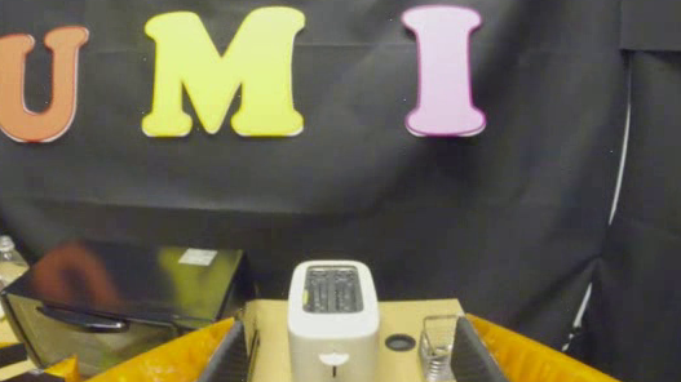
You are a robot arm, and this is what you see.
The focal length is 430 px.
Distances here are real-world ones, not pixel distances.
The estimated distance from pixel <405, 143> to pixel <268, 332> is forty-nine centimetres.
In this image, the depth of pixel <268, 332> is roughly seventy-one centimetres.
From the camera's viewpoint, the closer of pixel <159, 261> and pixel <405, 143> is pixel <159, 261>.
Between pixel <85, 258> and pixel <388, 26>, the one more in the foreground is pixel <85, 258>.
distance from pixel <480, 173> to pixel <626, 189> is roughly thirty-eight centimetres
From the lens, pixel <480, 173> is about eighty-four centimetres away.
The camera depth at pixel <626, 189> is eighty centimetres.
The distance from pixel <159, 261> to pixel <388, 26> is sixty-five centimetres.
